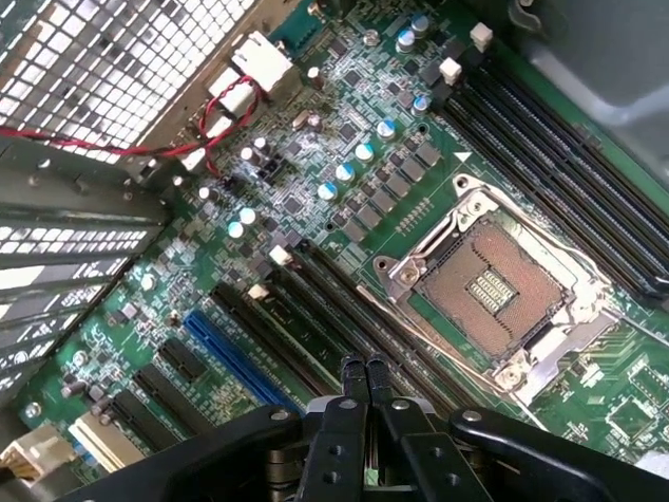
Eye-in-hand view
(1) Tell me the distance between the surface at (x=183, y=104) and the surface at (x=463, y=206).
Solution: 137mm
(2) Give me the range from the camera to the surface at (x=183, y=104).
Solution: 184mm
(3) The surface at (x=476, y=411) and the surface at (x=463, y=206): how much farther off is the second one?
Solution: 94mm
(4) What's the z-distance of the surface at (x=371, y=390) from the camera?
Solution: 128mm
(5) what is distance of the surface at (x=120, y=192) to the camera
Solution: 190mm
